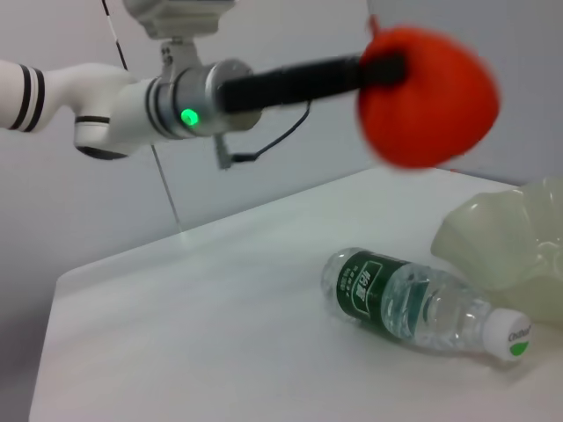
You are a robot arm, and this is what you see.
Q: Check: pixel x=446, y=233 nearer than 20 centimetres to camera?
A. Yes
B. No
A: B
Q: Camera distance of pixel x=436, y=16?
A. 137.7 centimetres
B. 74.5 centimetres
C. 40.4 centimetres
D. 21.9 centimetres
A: B
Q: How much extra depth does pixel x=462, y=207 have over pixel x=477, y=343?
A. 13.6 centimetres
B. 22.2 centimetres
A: A
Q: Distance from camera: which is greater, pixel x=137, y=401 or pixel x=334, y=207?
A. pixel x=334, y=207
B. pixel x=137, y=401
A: A
